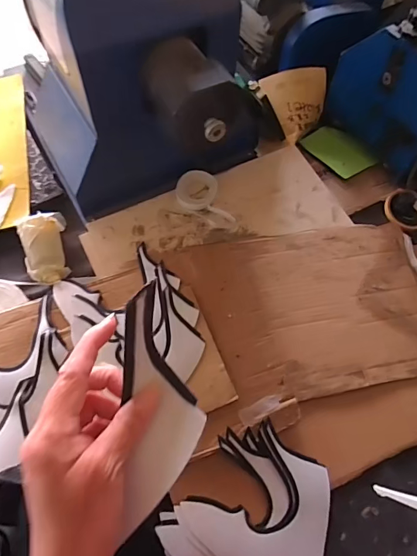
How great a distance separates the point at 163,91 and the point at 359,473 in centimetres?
60.5

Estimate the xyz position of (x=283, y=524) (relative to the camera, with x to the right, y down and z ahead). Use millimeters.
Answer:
(103, 335, 537)

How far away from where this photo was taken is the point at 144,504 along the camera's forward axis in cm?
24.2

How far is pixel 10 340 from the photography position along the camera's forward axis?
0.623 meters

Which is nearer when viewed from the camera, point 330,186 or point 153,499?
point 153,499

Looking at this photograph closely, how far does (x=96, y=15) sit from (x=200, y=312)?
426 millimetres

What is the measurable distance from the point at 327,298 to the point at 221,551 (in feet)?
1.316

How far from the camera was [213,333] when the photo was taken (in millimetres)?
619

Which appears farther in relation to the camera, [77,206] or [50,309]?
[77,206]

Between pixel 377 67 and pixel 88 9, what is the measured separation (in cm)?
51.1

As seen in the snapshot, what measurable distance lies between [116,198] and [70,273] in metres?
0.158

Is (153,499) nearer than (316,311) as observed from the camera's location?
Yes

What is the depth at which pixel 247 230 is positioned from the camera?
732mm

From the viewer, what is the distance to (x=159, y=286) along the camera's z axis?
2.078 ft

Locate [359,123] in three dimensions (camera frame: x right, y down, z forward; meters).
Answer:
(0.313, -0.320, 0.815)

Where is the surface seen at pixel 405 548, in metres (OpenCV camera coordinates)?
(0.267, 0.366, 0.534)

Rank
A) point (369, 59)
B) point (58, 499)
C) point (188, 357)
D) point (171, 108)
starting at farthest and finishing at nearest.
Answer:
point (369, 59), point (188, 357), point (171, 108), point (58, 499)

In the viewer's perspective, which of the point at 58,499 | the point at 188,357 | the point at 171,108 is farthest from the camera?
the point at 188,357

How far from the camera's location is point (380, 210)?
80.3 cm

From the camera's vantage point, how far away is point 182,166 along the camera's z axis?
0.734 metres

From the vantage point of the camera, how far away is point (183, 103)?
1.620 feet

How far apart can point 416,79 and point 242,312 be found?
0.490 m

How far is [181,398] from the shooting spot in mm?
268
